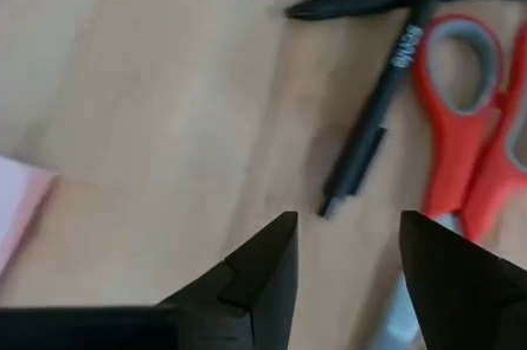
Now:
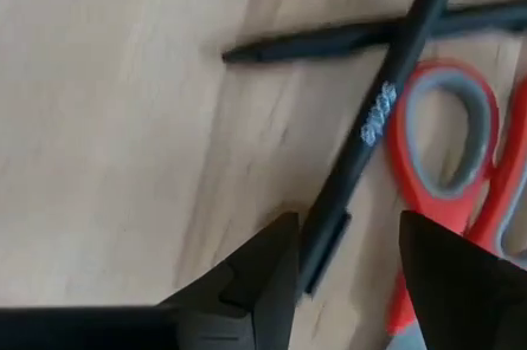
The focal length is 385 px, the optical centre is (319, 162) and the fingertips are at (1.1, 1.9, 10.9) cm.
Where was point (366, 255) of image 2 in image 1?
[402, 161]
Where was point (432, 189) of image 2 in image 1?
[452, 107]
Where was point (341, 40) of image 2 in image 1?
out of view
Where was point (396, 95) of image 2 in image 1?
[420, 32]
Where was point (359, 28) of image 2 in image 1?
out of view
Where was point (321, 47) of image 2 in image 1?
[361, 3]
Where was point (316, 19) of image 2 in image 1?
out of view
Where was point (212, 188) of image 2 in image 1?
[274, 117]
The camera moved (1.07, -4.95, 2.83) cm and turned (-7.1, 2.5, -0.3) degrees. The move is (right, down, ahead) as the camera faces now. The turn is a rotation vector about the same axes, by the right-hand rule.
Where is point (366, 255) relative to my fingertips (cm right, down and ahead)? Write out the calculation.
Match in image 1: (402, 161)
Lens distortion: small
With the camera's turn undone = (402, 161) rotated by (7.1, -2.5, 0.3) degrees = (385, 114)
Shift in y = 114 - 255 = -141 px
Pixels from centre = 114 - 162 = -48 px
Depth = (focal length * move down - pixels from centre * move ahead) / shift = (385 * (-4.95) - (-48) * 2.83) / (-141) = (-1905.75 - (-135.84)) / (-141) = -1769.91 / (-141) = 12.6 cm
Right of the camera = (x - centre x) * depth / focal length = (366 - 319) * 12.6 / 385 = 1.5 cm
Down from the camera = (y - centre y) * depth / focal length = (255 - 162) * 12.6 / 385 = 3.0 cm
From the fingertips = (right, down, depth) - fingertips = (1.5, 3.0, 12.6) - (1.1, 1.9, 10.9) = (0.4, 1.1, 1.7) cm
Would closing now pinch that exact spot? maybe
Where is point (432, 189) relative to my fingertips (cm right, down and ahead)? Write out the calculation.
Match in image 1: (452, 107)
Lens distortion: small
With the camera's turn undone = (452, 107) rotated by (7.1, -2.5, 0.3) degrees = (437, 59)
Shift in y = 59 - 189 = -130 px
Pixels from centre = 59 - 162 = -103 px
Depth = (focal length * move down - pixels from centre * move ahead) / shift = (385 * (-4.95) - (-103) * 2.83) / (-130) = (-1905.75 - (-291.49)) / (-130) = -1614.26 / (-130) = 12.4 cm
Right of the camera = (x - centre x) * depth / focal length = (432 - 319) * 12.4 / 385 = 3.6 cm
Down from the camera = (y - centre y) * depth / focal length = (189 - 162) * 12.4 / 385 = 0.9 cm
From the fingertips = (right, down, depth) - fingertips = (3.6, 0.9, 12.4) - (1.1, 1.9, 10.9) = (2.5, -1.0, 1.5) cm
Would closing now pinch that exact spot? no
